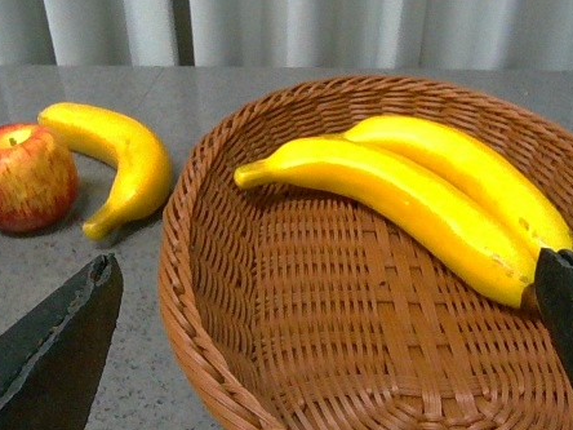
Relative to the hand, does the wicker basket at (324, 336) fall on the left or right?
Right.

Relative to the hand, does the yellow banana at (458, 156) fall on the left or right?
Right.

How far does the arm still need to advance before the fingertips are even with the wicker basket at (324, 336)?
Approximately 10.9 cm.

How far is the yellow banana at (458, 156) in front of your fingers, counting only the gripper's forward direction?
Approximately 22.6 cm.

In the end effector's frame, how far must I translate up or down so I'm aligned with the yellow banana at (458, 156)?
Down: 11.1 cm.

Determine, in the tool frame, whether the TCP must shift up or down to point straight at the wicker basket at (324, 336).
Down.

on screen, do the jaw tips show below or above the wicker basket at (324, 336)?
Above.

